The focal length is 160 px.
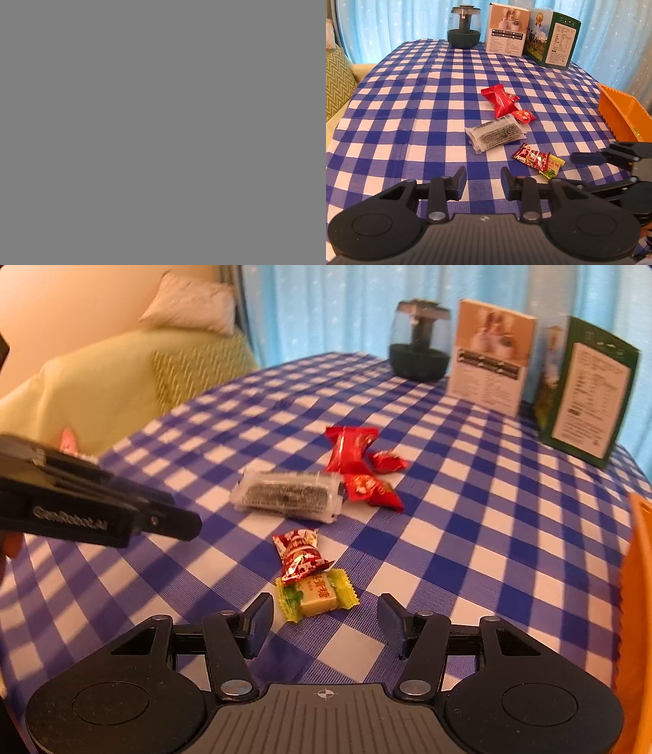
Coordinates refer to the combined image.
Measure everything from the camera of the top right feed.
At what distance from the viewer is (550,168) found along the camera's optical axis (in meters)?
0.21

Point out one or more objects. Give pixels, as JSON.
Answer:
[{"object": "orange plastic bin", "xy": [629, 114]}]

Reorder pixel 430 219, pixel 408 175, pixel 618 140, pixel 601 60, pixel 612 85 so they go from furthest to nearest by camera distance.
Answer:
pixel 612 85, pixel 601 60, pixel 618 140, pixel 408 175, pixel 430 219

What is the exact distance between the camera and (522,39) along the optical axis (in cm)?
49.0

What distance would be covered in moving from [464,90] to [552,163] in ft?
0.72

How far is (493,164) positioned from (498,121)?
0.07m

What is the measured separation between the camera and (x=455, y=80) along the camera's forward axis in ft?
1.13

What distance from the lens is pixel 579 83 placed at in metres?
0.45

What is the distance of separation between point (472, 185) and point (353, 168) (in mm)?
173

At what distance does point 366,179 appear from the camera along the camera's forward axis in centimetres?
15.9

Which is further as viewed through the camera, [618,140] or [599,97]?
[599,97]

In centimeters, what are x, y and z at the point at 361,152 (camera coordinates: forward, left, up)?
(18.3, 19.1, -3.1)

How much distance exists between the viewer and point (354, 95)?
0.26 metres

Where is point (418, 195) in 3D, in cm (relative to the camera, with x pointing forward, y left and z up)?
(8.6, 4.2, -3.8)

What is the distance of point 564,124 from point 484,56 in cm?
33.8

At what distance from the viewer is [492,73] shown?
1.292 feet

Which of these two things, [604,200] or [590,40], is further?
[590,40]

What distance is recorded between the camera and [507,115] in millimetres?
256
